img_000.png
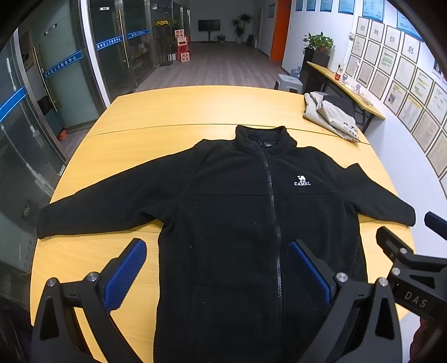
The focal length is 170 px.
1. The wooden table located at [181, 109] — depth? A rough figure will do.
0.64 m
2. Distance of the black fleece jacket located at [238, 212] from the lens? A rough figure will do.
0.38 m
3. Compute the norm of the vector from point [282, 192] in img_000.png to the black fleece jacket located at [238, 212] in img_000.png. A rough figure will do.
0.13 m
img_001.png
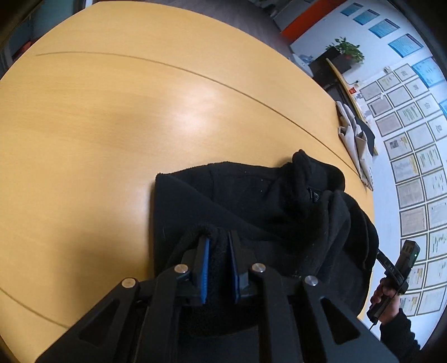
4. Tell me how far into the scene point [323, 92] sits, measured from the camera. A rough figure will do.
0.53 m
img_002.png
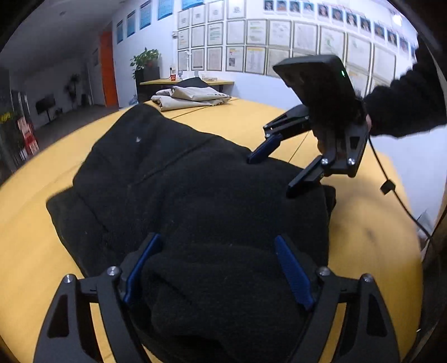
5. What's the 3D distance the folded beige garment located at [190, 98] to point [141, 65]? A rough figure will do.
2.27 m
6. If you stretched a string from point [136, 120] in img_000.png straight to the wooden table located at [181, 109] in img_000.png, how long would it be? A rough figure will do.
0.20 m
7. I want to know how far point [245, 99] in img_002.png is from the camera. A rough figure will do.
1.61 m
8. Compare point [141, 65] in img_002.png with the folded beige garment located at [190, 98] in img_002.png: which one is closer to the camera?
the folded beige garment located at [190, 98] in img_002.png
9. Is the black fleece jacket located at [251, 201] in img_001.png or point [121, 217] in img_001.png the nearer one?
point [121, 217] in img_001.png
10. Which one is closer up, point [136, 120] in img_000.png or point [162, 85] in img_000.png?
point [136, 120] in img_000.png
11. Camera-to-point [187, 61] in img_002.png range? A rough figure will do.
1.71 m
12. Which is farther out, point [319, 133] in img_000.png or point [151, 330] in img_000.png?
point [319, 133] in img_000.png
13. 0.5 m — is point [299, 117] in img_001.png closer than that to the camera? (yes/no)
yes
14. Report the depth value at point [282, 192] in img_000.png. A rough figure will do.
0.41 m
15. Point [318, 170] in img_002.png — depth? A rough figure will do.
0.16 m
